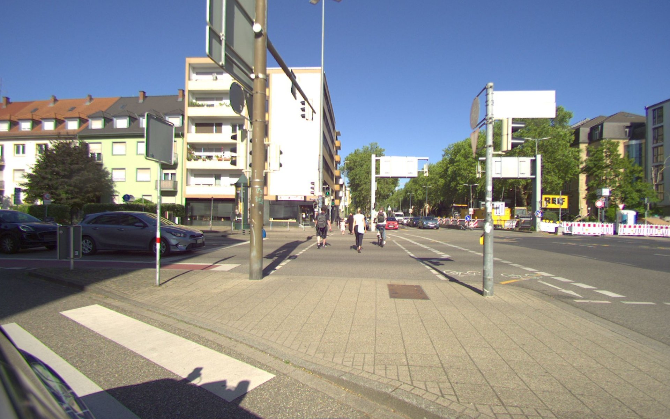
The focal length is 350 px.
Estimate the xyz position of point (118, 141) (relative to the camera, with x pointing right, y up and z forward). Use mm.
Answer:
(-24320, 7494, 40049)

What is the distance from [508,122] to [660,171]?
6433 centimetres

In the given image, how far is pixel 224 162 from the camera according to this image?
37.7 m

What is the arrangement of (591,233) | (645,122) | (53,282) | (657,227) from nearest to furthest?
(53,282)
(591,233)
(657,227)
(645,122)

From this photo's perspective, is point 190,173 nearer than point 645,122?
Yes

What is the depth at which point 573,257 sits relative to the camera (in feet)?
38.0

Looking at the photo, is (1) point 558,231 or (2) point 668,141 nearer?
(1) point 558,231

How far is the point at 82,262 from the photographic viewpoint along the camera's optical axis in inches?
388

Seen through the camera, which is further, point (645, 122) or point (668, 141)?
point (645, 122)

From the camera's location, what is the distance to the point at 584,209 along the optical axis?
59.5 metres

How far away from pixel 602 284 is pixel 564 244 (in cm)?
1137

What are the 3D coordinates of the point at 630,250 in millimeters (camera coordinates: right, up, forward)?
(12248, -1681, 14162)

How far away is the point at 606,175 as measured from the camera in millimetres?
47642

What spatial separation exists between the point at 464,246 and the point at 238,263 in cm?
1043

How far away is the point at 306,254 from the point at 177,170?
31.6 meters

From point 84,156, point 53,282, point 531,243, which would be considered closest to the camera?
point 53,282

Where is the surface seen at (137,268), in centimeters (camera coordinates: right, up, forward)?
(-499, -152, 902)

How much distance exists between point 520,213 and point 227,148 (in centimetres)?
3835

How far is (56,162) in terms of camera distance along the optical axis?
36002 millimetres

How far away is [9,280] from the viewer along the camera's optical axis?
7.32 metres

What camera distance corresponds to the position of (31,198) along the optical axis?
115 ft

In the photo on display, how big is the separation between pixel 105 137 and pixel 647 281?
154 ft

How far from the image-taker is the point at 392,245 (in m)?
15.9
